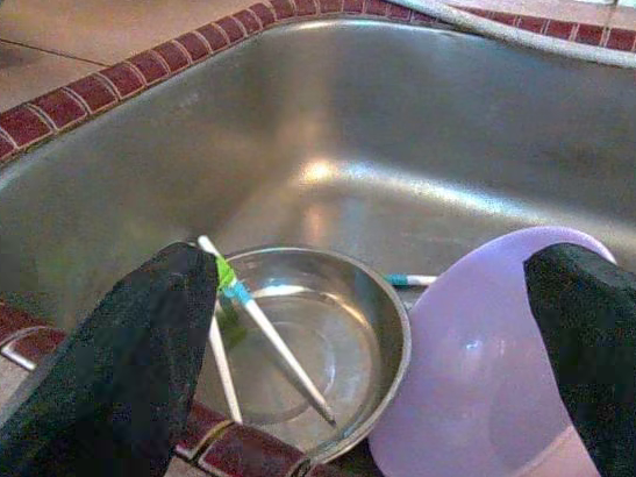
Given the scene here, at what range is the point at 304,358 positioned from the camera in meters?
0.280

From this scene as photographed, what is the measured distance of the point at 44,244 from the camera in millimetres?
211

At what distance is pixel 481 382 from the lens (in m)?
0.245

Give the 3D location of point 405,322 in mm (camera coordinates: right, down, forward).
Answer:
(49, 48, 264)

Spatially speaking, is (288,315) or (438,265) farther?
(438,265)

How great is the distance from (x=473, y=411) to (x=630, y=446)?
0.184m

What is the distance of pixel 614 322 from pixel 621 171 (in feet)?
0.999

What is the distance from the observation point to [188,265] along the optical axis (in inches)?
3.26

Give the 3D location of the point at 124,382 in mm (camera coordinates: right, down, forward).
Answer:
(-25, 19, 62)

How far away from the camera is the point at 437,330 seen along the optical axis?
0.872 feet

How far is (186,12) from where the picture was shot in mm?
324

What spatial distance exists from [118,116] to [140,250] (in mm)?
78

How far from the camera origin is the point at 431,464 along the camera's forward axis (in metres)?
0.220

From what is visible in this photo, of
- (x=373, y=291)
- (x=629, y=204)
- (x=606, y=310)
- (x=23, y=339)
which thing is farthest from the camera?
(x=629, y=204)

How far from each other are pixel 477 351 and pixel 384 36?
0.764 feet

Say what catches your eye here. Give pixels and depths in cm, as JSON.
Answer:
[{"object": "purple cup", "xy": [487, 376], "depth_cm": 24.5}, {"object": "steel bowl", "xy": [314, 341], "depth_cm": 28.6}]

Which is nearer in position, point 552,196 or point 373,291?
point 373,291

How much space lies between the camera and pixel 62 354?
6.2cm
